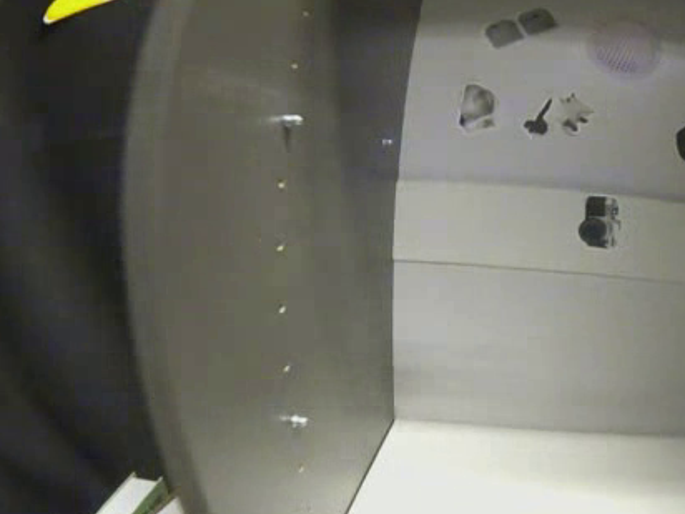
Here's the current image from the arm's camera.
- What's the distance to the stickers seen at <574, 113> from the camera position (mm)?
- 408 mm
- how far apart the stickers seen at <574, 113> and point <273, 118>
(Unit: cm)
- 28.3 cm
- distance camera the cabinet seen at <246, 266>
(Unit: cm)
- 23.2 cm
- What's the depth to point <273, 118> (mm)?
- 241 mm
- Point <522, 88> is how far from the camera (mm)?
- 420 mm
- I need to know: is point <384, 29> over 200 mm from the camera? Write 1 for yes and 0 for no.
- 1
